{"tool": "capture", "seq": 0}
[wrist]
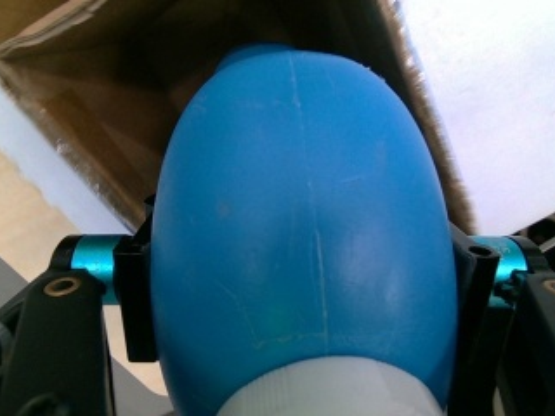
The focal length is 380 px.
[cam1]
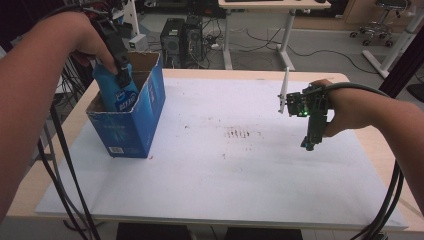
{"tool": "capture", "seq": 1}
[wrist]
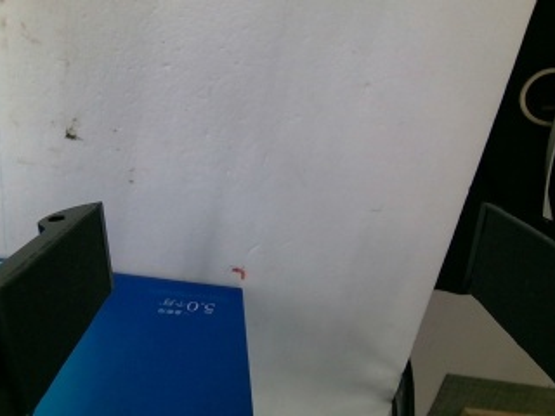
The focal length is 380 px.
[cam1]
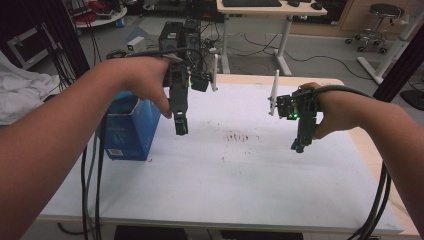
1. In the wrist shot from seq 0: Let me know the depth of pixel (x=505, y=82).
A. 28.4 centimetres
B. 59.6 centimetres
A. 28.4 centimetres
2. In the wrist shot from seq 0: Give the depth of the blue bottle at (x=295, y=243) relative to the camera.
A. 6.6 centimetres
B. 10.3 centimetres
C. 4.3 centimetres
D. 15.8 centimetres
A. 6.6 centimetres
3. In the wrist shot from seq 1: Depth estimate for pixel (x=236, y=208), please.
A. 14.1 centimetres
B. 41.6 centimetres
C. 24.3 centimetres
C. 24.3 centimetres
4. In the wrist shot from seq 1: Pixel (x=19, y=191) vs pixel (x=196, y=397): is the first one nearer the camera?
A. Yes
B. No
B. No
